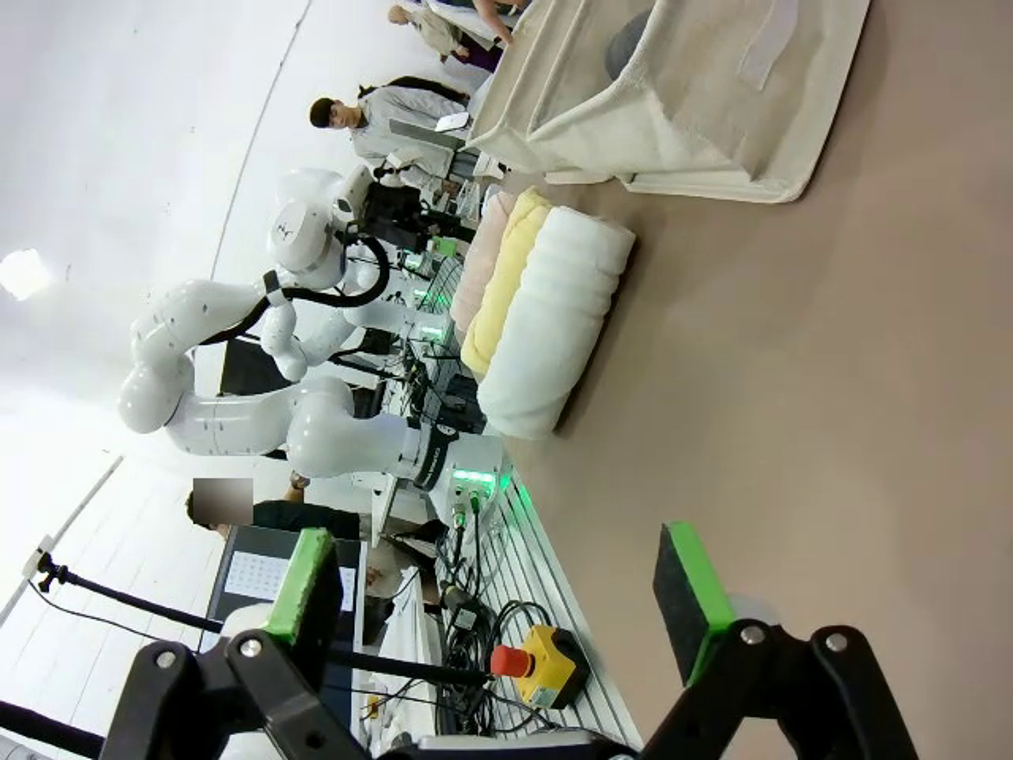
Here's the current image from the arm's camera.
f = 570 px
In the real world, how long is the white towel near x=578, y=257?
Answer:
20.5 centimetres.
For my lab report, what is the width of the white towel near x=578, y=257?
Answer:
8.0 centimetres.
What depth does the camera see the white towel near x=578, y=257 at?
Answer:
47.5 centimetres.
